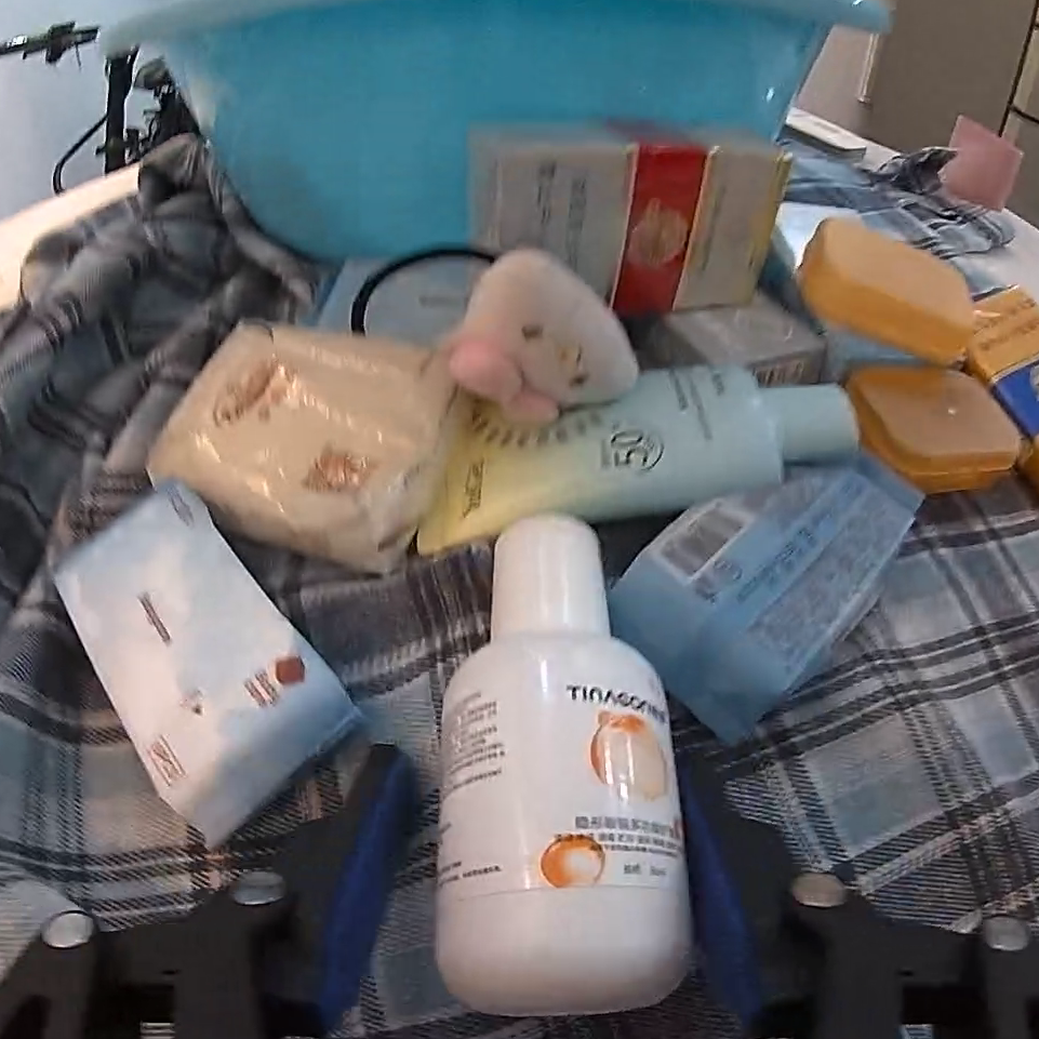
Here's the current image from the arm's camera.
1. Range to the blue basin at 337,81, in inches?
Roughly 5 inches from the viewpoint.
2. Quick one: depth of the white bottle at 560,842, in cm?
It's roughly 8 centimetres from the lens.
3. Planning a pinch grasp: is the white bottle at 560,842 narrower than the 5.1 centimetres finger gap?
yes
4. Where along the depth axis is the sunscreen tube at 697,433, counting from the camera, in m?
Around 0.15 metres.
